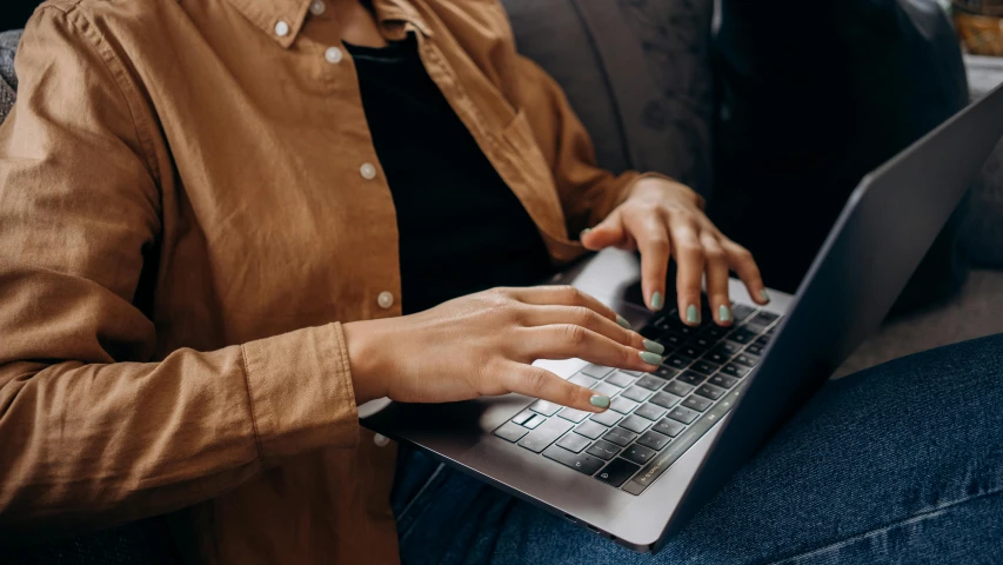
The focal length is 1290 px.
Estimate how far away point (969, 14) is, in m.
1.31
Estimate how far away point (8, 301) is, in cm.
70.6
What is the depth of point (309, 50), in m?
0.87
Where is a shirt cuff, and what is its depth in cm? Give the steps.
Location: (301, 392)
Opposite edges: (298, 330), (305, 452)
Size in pixels = √((305 − 298)² + (452 − 330)²) = 122 px
Real size ≈ 6.9 cm
Distance = focal length × real size / size in pixels = 1290 × 6.9 / 122 = 73.0 cm
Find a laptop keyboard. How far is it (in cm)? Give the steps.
Location: (649, 403)
Opposite edges: (546, 457), (779, 318)
Size in pixels = √((779 − 546)² + (457 − 318)²) = 271 px
Real size ≈ 16.1 cm
Distance = focal length × real size / size in pixels = 1290 × 16.1 / 271 = 76.6 cm
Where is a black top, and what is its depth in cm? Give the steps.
Location: (441, 188)
Opposite edges: (370, 47), (488, 287)
Size in pixels = √((488 − 370)² + (287 − 47)²) = 267 px
Real size ≈ 19.3 cm
Distance = focal length × real size / size in pixels = 1290 × 19.3 / 267 = 93.2 cm
